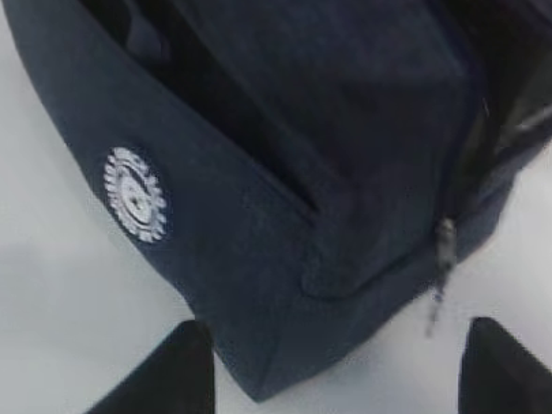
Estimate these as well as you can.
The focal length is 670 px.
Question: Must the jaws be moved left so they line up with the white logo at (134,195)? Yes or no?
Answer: yes

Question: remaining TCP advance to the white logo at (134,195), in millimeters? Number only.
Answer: 115

